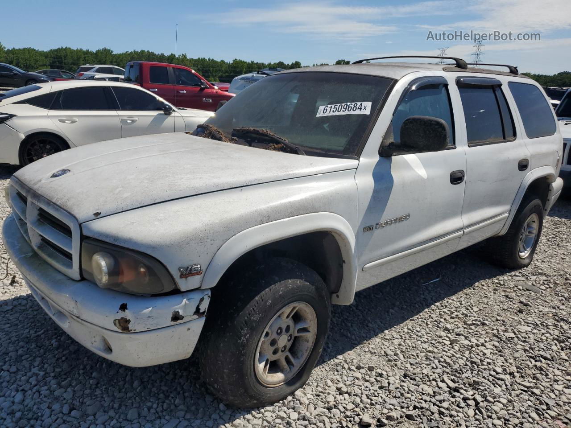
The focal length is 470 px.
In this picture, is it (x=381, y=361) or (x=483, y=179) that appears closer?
(x=381, y=361)

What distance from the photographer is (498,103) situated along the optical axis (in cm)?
408

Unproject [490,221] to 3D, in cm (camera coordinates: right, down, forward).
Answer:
(173, 7, 396)

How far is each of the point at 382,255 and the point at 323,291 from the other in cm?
58

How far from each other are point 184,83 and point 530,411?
37.7ft

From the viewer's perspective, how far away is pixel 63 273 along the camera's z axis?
7.52 feet

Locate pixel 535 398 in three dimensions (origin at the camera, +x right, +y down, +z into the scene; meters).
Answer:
(1.55, 1.15, 2.91)

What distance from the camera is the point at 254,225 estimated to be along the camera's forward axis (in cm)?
224

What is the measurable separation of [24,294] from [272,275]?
2.32 meters

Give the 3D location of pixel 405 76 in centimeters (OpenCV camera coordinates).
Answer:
(81, -93, 318)

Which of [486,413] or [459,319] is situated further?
[459,319]

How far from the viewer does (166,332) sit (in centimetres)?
207

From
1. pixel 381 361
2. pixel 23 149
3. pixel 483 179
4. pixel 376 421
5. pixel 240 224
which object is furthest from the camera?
pixel 23 149

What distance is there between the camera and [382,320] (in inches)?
143

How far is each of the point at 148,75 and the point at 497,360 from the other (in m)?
11.1

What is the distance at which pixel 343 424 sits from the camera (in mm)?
2555

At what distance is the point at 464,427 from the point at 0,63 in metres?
25.3

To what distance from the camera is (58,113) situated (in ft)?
23.5

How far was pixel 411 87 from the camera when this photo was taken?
316 centimetres

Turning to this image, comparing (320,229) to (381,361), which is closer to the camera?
(320,229)

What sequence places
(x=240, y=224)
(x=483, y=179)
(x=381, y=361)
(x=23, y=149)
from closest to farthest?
(x=240, y=224), (x=381, y=361), (x=483, y=179), (x=23, y=149)

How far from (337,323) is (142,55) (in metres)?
35.5

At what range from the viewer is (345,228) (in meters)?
2.63
